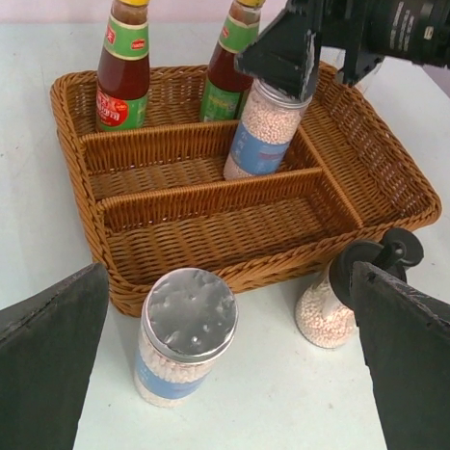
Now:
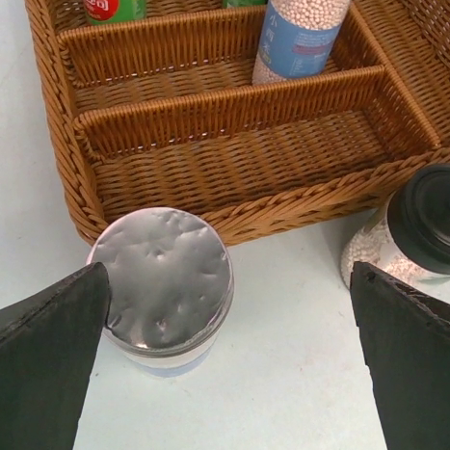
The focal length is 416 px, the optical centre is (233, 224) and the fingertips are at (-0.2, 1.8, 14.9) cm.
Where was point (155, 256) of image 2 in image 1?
[190, 299]
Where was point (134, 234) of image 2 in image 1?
[176, 285]
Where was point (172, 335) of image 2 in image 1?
[202, 346]
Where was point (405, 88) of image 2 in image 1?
[336, 183]
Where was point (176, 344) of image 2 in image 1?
[206, 352]
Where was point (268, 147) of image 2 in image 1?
[237, 225]
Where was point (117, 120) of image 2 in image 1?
[129, 204]
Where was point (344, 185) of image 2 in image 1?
[297, 254]
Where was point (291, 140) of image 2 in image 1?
[254, 219]
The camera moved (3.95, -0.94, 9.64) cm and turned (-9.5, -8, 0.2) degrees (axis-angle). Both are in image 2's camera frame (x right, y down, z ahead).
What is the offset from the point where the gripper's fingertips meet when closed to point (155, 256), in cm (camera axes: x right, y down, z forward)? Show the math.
Same point in image 1: (190, 299)
Lens distortion: small
Corrected for the turn = (190, 299) rotated by (9.5, 8, -0.2) degrees = (249, 229)
Parallax in x = 249 - 155 = 94 px
Pixels from centre = 249 - 233 = 16 px
Depth = (focal length * move right - pixels from centre * move ahead) / parallax = (416 * 3.95 - 16 * 9.64) / 94 = (1643.2 - 154.24) / 94 = 1488.96 / 94 = 15.8 cm
Right of the camera = (x - centre x) * depth / focal length = (155 - 233) * 15.8 / 416 = -3.0 cm
Down from the camera = (y - centre y) * depth / focal length = (256 - 224) * 15.8 / 416 = 1.2 cm
Offset = (right, down, depth) - fingertips = (-3.0, 1.2, 15.8) - (-0.2, 1.8, 14.9) = (-2.8, -0.6, 0.9) cm
Is that point where the fingertips would close? maybe
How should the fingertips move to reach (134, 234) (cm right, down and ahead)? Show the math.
Same point in image 1: (176, 285)
Lens distortion: small
Corrected for the turn = (176, 285) rotated by (9.5, 8, -0.2) degrees = (235, 215)
Parallax in x = 235 - 134 = 101 px
Pixels from centre = 235 - 233 = 2 px
Depth = (focal length * move right - pixels from centre * move ahead) / parallax = (416 * 3.95 - 2 * 9.64) / 101 = (1643.2 - 19.28) / 101 = 1623.92 / 101 = 16.1 cm
Right of the camera = (x - centre x) * depth / focal length = (134 - 233) * 16.1 / 416 = -3.8 cm
Down from the camera = (y - centre y) * depth / focal length = (234 - 224) * 16.1 / 416 = 0.4 cm
Offset = (right, down, depth) - fingertips = (-3.8, 0.4, 16.1) - (-0.2, 1.8, 14.9) = (-3.6, -1.4, 1.2) cm
Is that point where the fingertips would close? no
